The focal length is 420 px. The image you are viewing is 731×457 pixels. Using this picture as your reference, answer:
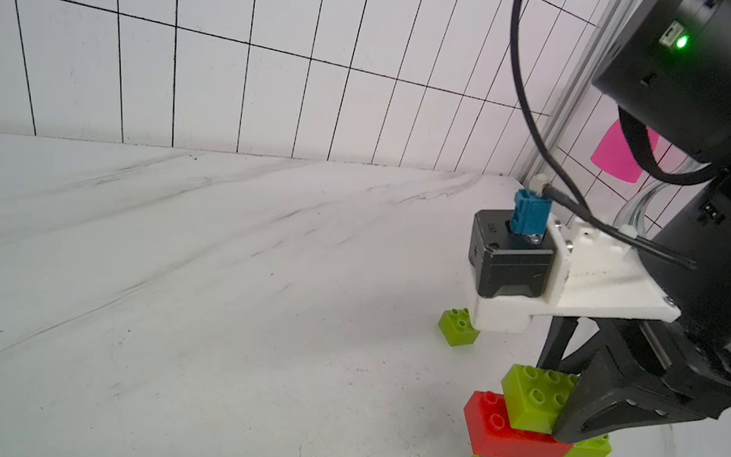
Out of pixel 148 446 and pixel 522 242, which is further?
pixel 148 446

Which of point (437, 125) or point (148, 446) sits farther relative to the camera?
point (437, 125)

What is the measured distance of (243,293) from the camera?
382 mm

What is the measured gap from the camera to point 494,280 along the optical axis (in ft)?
0.570

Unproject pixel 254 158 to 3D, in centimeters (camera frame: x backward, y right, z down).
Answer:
(-56.3, -13.9, -8.1)

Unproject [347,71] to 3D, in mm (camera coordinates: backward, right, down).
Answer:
(-605, -20, -201)

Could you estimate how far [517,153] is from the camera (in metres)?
0.854

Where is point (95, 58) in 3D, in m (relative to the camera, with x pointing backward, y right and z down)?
(-0.483, -0.278, -0.164)

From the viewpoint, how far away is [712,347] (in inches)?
6.92

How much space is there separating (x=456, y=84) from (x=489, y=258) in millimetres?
581

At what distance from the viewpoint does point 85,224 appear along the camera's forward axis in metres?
0.388

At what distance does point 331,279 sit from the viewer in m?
0.435

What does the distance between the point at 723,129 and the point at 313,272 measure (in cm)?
34.6

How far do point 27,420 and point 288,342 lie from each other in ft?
0.547

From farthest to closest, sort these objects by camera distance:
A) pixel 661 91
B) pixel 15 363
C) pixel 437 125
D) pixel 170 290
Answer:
pixel 437 125, pixel 170 290, pixel 15 363, pixel 661 91

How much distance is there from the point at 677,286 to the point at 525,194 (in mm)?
89

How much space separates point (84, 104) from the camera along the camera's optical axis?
0.501 m

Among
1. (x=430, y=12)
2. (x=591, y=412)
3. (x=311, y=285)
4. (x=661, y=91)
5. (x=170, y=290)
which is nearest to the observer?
(x=661, y=91)

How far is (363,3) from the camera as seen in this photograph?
562 mm

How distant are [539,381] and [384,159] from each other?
521mm

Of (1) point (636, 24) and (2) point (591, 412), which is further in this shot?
(2) point (591, 412)

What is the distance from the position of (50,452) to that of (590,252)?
12.08 inches

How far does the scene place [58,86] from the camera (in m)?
0.484
